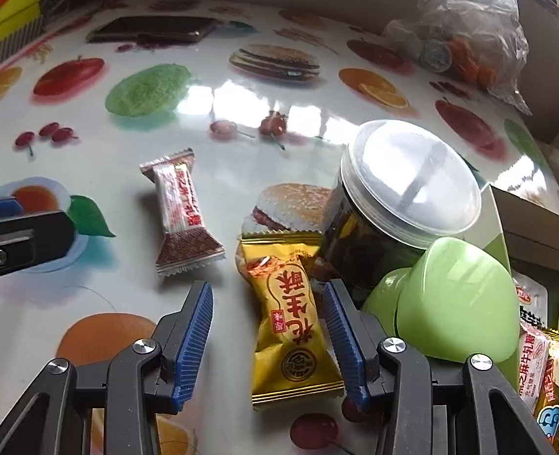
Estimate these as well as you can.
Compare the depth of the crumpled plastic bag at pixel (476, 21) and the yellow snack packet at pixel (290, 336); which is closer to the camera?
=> The yellow snack packet.
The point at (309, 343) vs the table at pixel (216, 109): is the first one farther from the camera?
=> No.
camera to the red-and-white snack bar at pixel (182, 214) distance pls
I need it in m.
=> 0.141 meters.
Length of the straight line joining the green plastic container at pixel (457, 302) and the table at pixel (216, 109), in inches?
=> 8.1 inches.
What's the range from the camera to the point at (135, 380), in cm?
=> 6.4 centimeters.
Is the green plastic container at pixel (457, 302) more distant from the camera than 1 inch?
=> Yes.
